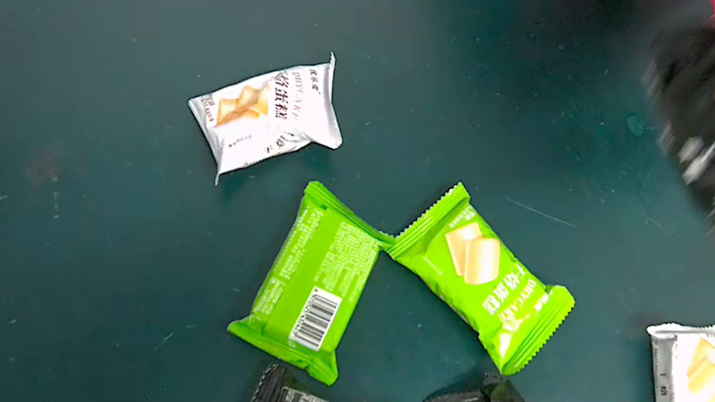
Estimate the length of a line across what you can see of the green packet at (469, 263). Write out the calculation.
True span ≈ 8.7 cm
Edge pixels: (423, 214), (545, 343)
Apparent span = √((545 − 423)² + (343 − 214)²) = 178 px
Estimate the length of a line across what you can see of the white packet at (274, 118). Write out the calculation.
True span ≈ 6.5 cm
Edge pixels: (206, 138), (331, 102)
Apparent span = √((331 − 206)² + (138 − 102)²) = 130 px
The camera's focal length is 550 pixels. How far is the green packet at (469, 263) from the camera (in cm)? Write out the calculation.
Distance from the camera = focal length × true span ÷ apparent span = 550 × 8.7 ÷ 178 = 26.9 cm
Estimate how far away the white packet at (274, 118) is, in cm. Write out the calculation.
Distance from the camera = focal length × true span ÷ apparent span = 550 × 6.5 ÷ 130 = 27.5 cm
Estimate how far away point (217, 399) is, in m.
0.242
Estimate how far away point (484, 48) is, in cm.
36.7
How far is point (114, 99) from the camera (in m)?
0.284
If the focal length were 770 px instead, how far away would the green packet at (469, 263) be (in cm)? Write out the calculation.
Distance from the camera = focal length × true span ÷ apparent span = 770 × 8.7 ÷ 178 = 37.6 cm
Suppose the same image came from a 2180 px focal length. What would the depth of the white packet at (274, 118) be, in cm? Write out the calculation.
Distance from the camera = focal length × true span ÷ apparent span = 2180 × 6.5 ÷ 130 = 109.0 cm
